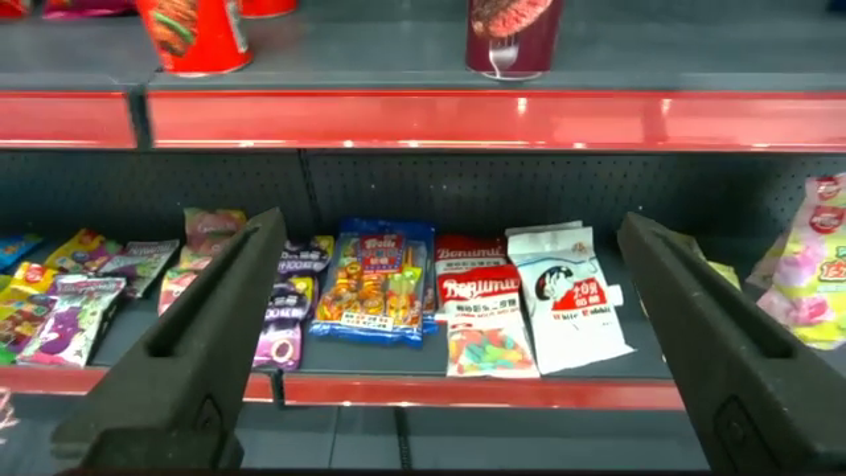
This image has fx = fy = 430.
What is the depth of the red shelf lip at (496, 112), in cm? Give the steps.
Real size: about 3.9 cm
Edge pixels: (496, 147), (497, 91)
Size in the image = sqrt((497 - 496)^2 + (147 - 91)^2) = 56 px
Distance = focal length * real size / size in the image = 430 * 3.9 / 56 = 29.9 cm
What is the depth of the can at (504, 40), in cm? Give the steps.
Real size: about 6.2 cm
Edge pixels: (467, 40), (555, 40)
Size in the image = 555 - 467 = 88 px
Distance = focal length * real size / size in the image = 430 * 6.2 / 88 = 30.3 cm
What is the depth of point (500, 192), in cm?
73.3
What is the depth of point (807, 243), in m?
0.554
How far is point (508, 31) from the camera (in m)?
0.282
